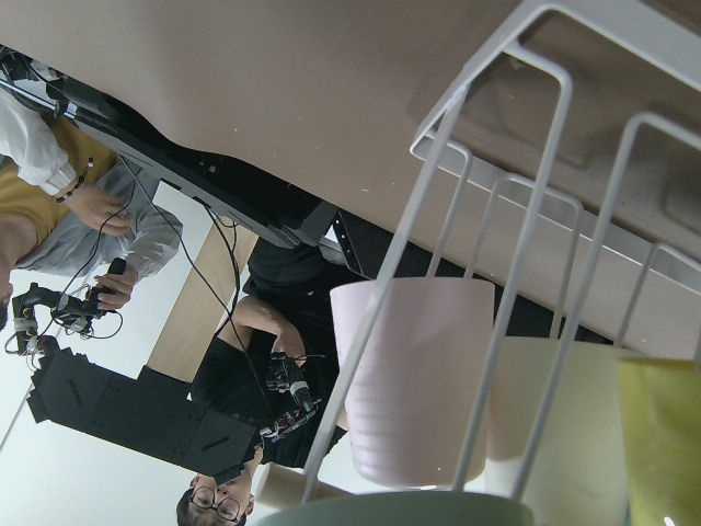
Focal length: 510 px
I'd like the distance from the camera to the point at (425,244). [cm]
roughly 47.1 cm
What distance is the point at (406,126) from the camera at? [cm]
roughly 27.0 cm
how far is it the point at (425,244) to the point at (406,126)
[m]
roughly 0.212 m
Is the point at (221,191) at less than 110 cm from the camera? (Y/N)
Y
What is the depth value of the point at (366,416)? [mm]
roughly 215 mm
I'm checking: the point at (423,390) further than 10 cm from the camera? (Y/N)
Y
